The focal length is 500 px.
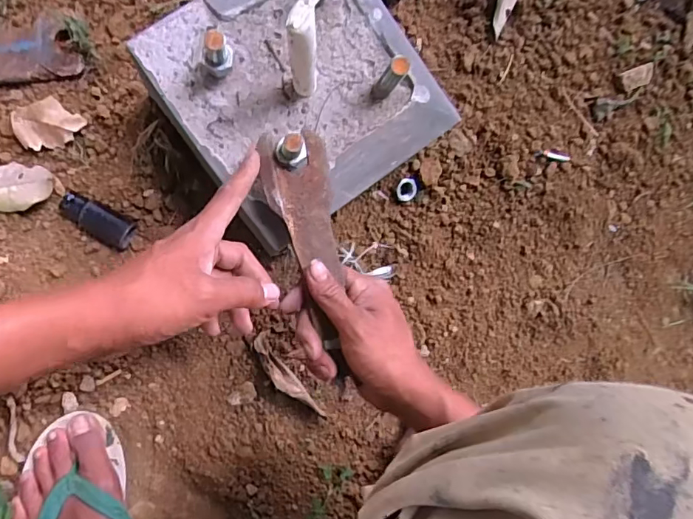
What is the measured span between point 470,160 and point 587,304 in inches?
8.71

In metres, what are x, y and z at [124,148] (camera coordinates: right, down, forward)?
(-0.230, -0.114, 0.512)

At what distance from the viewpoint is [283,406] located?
0.538 m

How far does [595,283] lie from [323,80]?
1.321 ft

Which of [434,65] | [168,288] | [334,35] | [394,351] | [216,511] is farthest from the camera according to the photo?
[434,65]

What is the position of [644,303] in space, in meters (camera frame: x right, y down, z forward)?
(0.355, 0.053, 0.613)

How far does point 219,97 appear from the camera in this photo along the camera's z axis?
1.366ft

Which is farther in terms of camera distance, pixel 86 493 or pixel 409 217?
pixel 409 217

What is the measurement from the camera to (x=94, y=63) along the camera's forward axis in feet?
1.705

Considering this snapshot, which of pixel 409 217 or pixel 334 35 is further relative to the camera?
pixel 409 217

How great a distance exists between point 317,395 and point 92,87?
40.6 centimetres

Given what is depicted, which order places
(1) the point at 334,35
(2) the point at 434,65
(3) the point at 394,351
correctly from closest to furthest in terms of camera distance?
(3) the point at 394,351, (1) the point at 334,35, (2) the point at 434,65

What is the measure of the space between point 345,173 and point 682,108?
18.18 inches

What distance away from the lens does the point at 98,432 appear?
0.485 metres

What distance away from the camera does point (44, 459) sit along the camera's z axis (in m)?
0.472

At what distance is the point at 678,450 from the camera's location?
158 millimetres

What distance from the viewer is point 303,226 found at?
0.404 metres

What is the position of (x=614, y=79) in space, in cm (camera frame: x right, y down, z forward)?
(31.4, -21.2, 61.2)

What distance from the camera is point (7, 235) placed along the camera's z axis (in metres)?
0.506

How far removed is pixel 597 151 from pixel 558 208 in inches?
3.47

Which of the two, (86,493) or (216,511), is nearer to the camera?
(86,493)

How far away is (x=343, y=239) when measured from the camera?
53.4 cm

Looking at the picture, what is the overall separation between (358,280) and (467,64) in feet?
1.026
